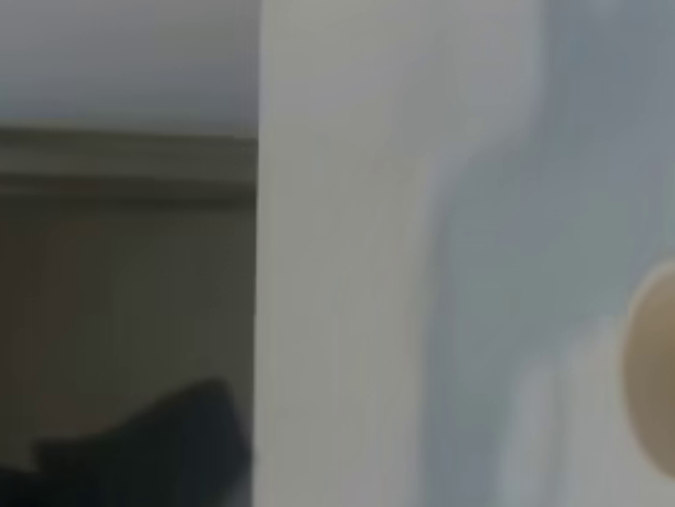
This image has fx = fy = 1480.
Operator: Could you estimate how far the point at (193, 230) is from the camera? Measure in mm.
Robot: roughly 1052 mm
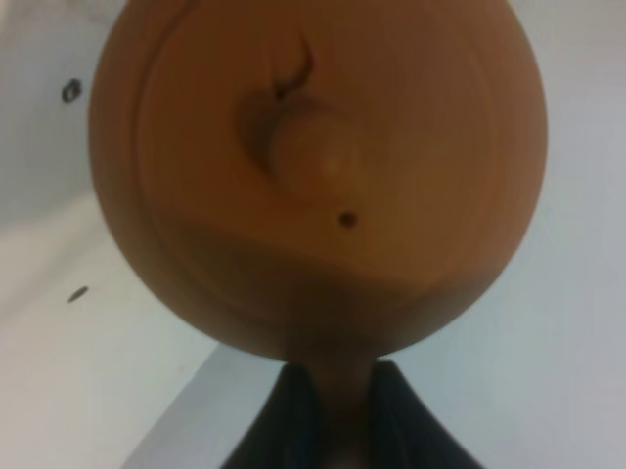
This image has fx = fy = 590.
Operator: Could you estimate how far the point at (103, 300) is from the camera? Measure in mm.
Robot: roughly 266 mm
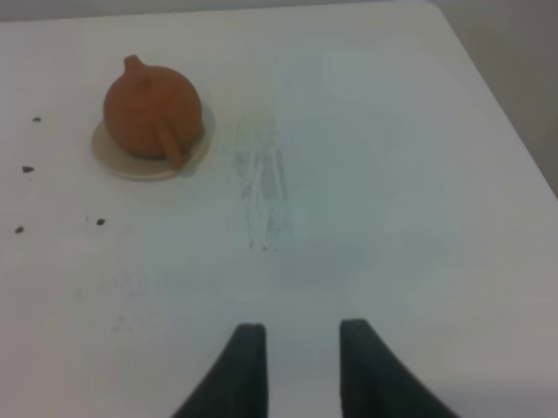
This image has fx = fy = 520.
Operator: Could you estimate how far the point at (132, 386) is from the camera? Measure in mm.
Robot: roughly 361 mm
